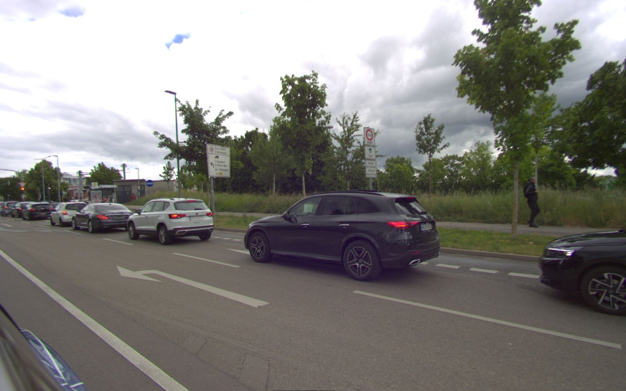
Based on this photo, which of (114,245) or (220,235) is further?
(220,235)

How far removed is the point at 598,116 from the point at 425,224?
14479 mm

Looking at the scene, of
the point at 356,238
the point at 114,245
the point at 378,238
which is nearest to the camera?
the point at 378,238

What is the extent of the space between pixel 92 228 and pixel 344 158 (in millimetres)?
14722

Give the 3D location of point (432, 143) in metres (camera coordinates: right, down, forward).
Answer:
(6.85, -2.74, 17.88)

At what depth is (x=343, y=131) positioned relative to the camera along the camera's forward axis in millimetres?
23539

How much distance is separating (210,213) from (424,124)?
12941 millimetres

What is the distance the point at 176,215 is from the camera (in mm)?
10984

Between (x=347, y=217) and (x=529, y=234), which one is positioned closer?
(x=347, y=217)

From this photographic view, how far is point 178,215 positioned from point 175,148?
9218 mm

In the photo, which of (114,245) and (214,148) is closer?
(114,245)

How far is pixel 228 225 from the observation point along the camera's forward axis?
16474mm

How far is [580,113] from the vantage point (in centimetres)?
1644

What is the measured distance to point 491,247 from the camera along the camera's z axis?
852 centimetres

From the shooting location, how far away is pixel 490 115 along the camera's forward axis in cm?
922

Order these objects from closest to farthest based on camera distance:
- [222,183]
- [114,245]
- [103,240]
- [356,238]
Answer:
[356,238] < [114,245] < [103,240] < [222,183]

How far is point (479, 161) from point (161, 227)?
259 ft

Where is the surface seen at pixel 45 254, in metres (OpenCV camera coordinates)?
(-7.91, 1.76, 9.80)

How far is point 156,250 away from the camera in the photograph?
1029 cm

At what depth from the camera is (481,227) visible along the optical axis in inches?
404

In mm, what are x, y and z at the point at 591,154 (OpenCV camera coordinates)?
(14052, -1918, 16136)

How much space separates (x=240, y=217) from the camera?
20.4 m

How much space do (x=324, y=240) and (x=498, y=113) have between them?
767 centimetres
